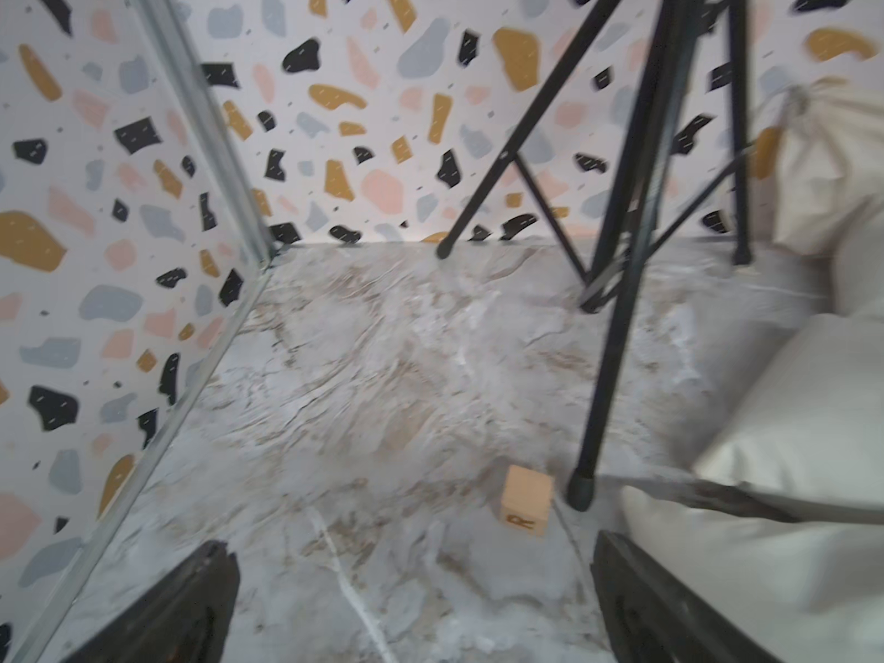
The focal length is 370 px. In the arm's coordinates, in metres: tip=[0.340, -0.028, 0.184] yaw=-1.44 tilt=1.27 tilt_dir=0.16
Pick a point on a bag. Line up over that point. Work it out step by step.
Bag: pixel (837, 430)
Going straight down, the gripper lands: below the picture
Error right in the picture: about 0.232 m
Error up in the picture: about 0.085 m
Picture right, in the arm's axes = (cos(yaw), sin(yaw)) = (cos(-1.44), sin(-1.44)) = (0.130, -0.991)
Picture up, in the arm's axes = (-sin(yaw), cos(yaw)) = (0.991, 0.130)
Move = error right * picture right + error up * picture up = 0.232 * (0.130, -0.991) + 0.085 * (0.991, 0.130) = (0.114, -0.219) m
New position = tip + move = (0.340, -0.028) + (0.114, -0.219) = (0.454, -0.247) m
Length of the move = sqrt(0.114^2 + (-0.219)^2) = 0.247 m
Lined up already (within 0.02 m)? 0.247 >= 0.02, so no
